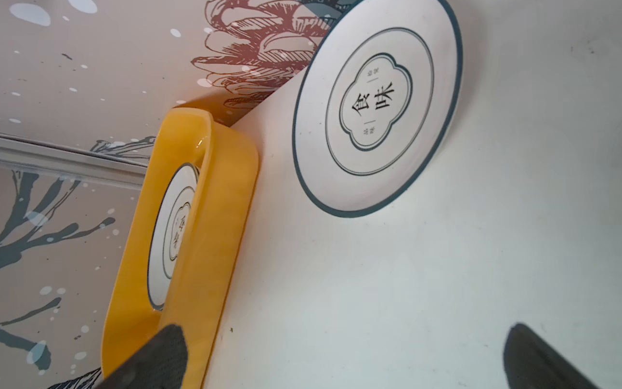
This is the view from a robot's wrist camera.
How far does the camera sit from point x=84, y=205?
66.7 centimetres.
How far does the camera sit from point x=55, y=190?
64.4 centimetres.
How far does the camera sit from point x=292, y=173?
34.4 centimetres.
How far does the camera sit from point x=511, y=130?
17.2 centimetres.
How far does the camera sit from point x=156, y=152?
53.1 centimetres.
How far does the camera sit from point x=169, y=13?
33.1 centimetres.
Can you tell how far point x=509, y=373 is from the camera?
9.3 centimetres.
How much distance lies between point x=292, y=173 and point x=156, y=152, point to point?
29.2 centimetres.
